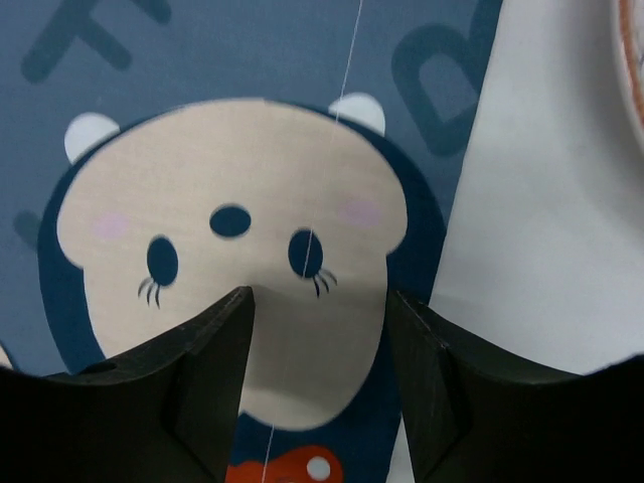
Q1. Along the viewing direction, how far away is the surface at (x=527, y=201)? A rough figure will do.
A1. 146mm.

Q2. Along the viewing direction, how far away is the surface at (x=451, y=281)? A rough figure will do.
A2. 149mm.

Q3. Along the viewing direction, how far away is the surface at (x=186, y=289)? A rough figure will do.
A3. 153mm.

Q4. Along the viewing direction, how far away is the surface at (x=541, y=336)? A rough figure will do.
A4. 150mm.

Q5. Along the viewing direction, how far away is the surface at (x=104, y=208)? A rough figure will do.
A5. 152mm.

